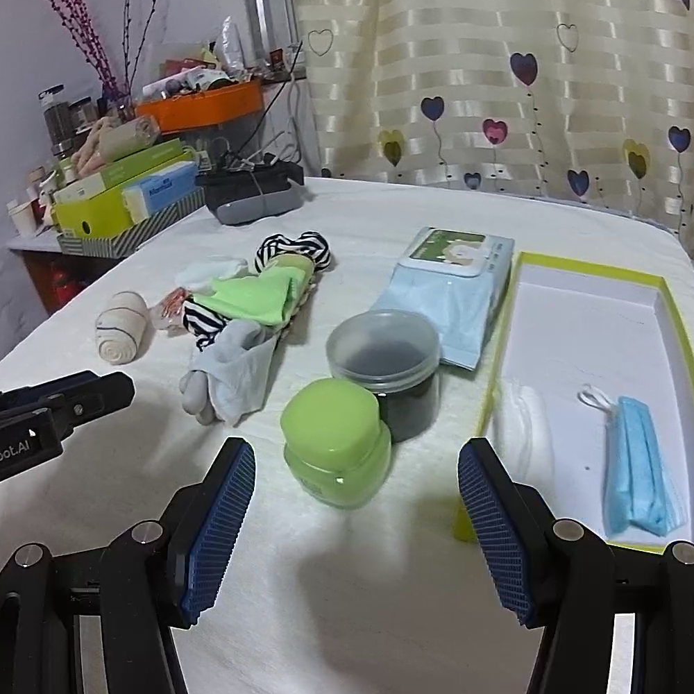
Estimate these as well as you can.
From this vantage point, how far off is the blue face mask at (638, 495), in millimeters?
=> Close to 171 millimeters.
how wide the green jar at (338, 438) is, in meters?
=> It's about 0.056 meters across.
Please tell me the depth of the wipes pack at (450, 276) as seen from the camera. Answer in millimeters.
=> 298 millimeters.
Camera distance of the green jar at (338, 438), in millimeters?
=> Estimated at 205 millimeters.
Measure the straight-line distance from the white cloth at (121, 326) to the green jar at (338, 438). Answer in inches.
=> Around 10.1 inches, point to point.
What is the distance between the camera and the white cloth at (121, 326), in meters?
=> Depth: 0.350 meters.
